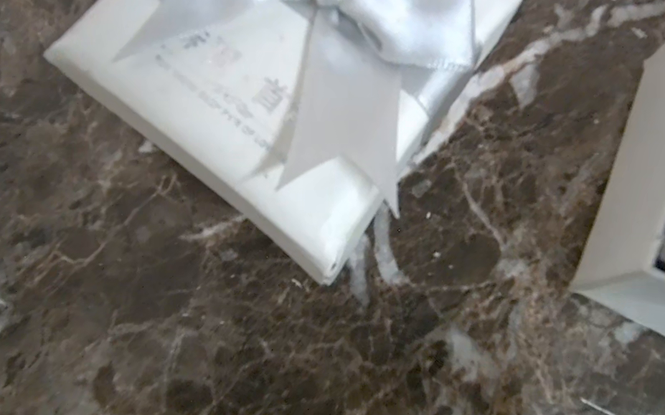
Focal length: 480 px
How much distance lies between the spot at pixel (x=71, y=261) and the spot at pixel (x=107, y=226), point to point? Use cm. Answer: 1
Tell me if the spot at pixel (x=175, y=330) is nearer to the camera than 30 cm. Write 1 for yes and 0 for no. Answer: 1
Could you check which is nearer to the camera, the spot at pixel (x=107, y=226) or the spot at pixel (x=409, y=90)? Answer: spot at pixel (x=409, y=90)
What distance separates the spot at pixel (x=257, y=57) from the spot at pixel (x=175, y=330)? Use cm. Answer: 7
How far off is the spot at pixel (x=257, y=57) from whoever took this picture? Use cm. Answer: 10
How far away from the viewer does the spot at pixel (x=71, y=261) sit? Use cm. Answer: 13
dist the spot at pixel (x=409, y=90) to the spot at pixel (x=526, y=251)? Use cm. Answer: 6
